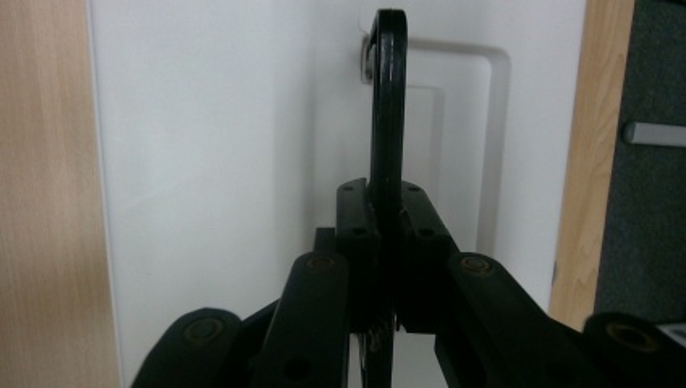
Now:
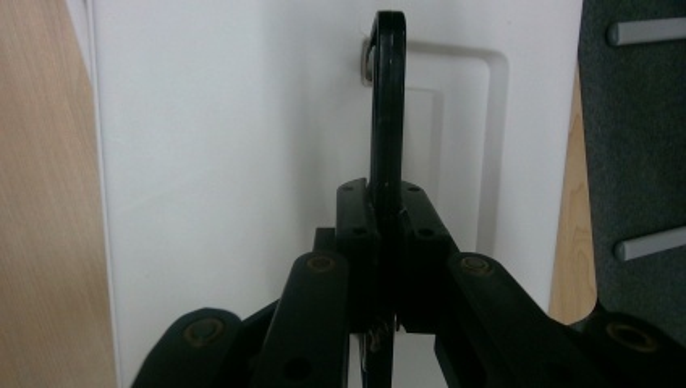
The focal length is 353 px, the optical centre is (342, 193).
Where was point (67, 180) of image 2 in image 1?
[81, 283]
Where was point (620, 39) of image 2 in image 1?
[634, 138]
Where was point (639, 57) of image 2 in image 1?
[649, 157]
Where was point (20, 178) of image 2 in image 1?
[34, 277]
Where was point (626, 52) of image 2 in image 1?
[638, 150]
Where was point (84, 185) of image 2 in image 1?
[98, 289]
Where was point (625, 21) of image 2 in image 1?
[642, 122]
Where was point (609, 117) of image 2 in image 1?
[609, 208]
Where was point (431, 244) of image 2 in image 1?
on the gripper
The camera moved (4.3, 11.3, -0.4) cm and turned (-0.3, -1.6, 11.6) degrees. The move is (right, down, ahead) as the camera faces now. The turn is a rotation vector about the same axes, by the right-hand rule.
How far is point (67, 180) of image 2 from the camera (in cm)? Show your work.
In image 1: (81, 283)
Lens distortion: small
Corrected for the turn = (81, 283) rotated by (0.3, 1.6, -11.6) degrees = (119, 328)
Shift in y = 328 − 180 = 148 px
Pixels from centre = 328 − 193 = 135 px
Depth = (focal length × move down − pixels from centre × move ahead) ÷ shift = (353 × 11.3 − 135 × (-0.4)) ÷ 148 = (3988.9 − (-54)) ÷ 148 = 4042.9 ÷ 148 = 27.3 cm
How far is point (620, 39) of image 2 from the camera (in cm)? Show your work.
In image 1: (634, 138)
Lens distortion: small
Corrected for the turn = (634, 138) rotated by (0.3, 1.6, -11.6) degrees = (634, 75)
Shift in y = 75 − 39 = 36 px
Pixels from centre = 75 − 193 = -118 px
Depth = (focal length × move down − pixels from centre × move ahead) ÷ shift = (353 × 11.3 − (-118) × (-0.4)) ÷ 36 = (3988.9 − 47.2) ÷ 36 = 3941.7 ÷ 36 = 109.5 cm
